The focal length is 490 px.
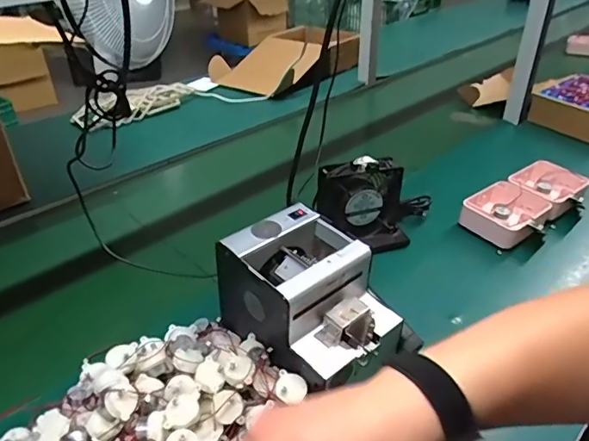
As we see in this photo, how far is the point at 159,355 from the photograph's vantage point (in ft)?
1.725

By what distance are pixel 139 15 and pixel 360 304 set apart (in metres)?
1.108

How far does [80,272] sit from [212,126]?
2.045ft

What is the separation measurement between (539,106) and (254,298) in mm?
864

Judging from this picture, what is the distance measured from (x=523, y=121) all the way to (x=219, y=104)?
744 millimetres

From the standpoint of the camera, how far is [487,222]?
76.1cm

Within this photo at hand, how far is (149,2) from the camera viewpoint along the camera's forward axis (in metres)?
1.290

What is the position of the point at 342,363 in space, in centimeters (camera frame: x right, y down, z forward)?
(4.8, 14.5, 49.2)

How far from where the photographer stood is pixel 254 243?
536 millimetres

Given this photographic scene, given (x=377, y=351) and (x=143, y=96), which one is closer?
(x=377, y=351)

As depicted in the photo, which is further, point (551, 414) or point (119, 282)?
point (119, 282)

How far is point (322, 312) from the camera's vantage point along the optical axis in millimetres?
542

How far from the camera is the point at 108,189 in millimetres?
950

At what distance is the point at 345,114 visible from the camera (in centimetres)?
144.3

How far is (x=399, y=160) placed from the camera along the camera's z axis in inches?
49.64

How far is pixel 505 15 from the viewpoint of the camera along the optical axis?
181.0 centimetres

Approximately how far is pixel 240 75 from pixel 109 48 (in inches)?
15.09

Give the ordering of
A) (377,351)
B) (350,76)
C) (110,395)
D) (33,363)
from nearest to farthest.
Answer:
(110,395)
(377,351)
(33,363)
(350,76)

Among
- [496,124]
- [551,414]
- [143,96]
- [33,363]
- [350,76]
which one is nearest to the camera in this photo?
[551,414]

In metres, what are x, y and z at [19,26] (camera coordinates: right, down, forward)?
(-0.432, -0.305, 0.764)

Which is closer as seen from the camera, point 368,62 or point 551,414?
point 551,414

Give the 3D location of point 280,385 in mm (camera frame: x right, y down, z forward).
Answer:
(-14, 167, 493)

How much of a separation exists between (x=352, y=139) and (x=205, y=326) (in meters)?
0.830
